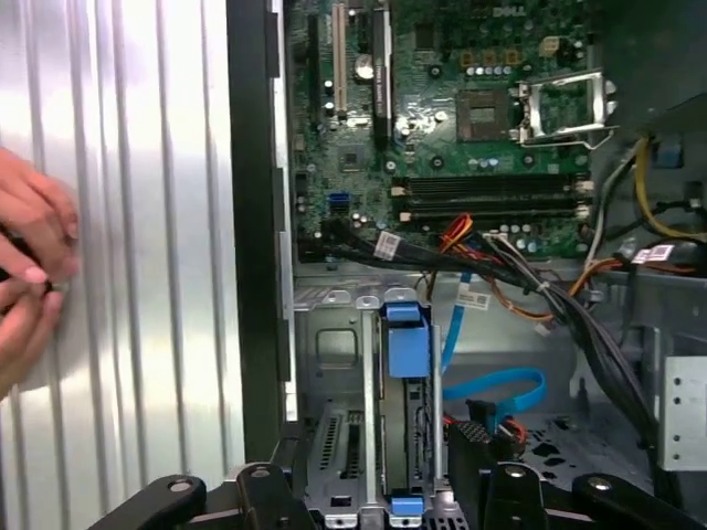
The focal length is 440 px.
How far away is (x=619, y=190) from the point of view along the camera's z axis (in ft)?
1.193

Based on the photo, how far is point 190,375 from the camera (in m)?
0.399

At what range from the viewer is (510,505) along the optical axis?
0.094 m

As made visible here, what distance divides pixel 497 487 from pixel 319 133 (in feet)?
1.038

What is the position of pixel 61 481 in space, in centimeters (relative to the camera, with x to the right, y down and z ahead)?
(-27.4, 20.1, 41.0)

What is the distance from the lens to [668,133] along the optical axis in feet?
1.096

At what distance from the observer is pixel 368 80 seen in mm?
358

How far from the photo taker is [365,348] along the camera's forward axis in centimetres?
23.5

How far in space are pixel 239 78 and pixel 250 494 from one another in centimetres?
18.5

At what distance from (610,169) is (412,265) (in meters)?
0.204

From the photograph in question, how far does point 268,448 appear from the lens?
21.8 cm

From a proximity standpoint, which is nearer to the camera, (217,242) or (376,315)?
(376,315)

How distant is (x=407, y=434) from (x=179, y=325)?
0.247 meters

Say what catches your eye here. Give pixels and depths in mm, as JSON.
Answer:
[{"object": "disk", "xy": [405, 351], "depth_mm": 232}]

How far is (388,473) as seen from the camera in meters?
0.240

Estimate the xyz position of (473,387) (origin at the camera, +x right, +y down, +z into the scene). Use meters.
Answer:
(0.079, 0.076, 0.283)

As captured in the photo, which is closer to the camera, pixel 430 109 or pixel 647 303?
pixel 647 303

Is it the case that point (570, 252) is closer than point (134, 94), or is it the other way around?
point (570, 252)
